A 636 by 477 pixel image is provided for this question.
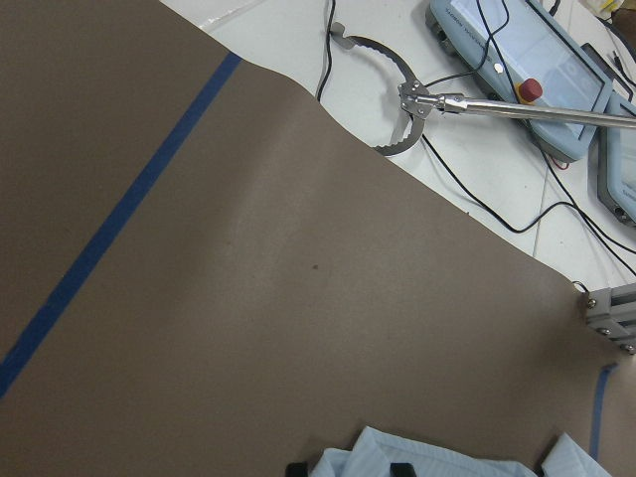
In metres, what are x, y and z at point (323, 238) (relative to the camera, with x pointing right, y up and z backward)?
(0.003, 0.002, -0.319)

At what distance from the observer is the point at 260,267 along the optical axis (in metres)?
0.291

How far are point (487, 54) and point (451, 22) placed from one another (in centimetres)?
6.2

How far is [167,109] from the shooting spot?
11.74 inches

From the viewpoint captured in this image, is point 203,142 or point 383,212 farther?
point 383,212

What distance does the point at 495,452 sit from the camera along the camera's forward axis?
325 mm

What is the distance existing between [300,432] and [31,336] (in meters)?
0.152

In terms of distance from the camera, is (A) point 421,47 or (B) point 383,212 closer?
(B) point 383,212

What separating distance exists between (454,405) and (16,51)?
1.171 ft

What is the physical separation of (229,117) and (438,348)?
0.720ft

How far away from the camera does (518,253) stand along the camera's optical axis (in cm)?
39.9

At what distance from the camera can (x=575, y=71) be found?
27.37 inches

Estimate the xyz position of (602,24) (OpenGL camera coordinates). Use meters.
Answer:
(0.540, 0.412, -0.872)

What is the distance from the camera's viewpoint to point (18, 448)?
0.209 m

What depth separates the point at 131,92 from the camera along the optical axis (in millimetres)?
291

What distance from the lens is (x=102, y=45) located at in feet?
0.961

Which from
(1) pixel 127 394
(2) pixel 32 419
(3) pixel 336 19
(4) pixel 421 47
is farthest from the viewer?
(4) pixel 421 47

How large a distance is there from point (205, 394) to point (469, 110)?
1.505 feet

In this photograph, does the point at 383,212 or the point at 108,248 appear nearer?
the point at 108,248

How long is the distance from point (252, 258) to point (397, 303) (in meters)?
0.109

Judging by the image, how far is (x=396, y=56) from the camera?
55.2 centimetres

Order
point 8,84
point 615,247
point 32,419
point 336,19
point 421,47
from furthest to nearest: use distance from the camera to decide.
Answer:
point 615,247 → point 421,47 → point 336,19 → point 8,84 → point 32,419

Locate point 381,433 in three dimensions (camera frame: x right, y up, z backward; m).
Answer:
(0.039, -0.121, -0.291)
